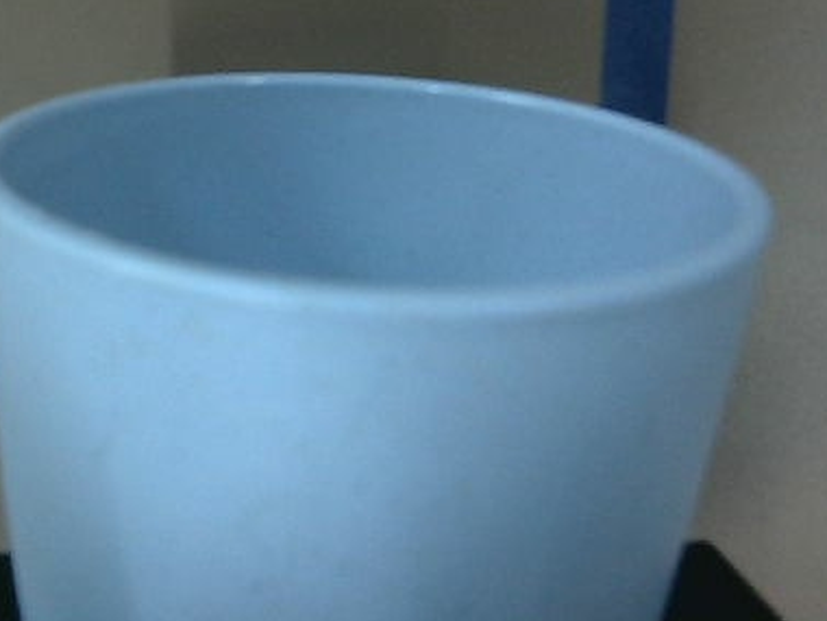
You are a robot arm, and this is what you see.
> Compute the distance from the fingertips to the cup.
Close to 84mm.
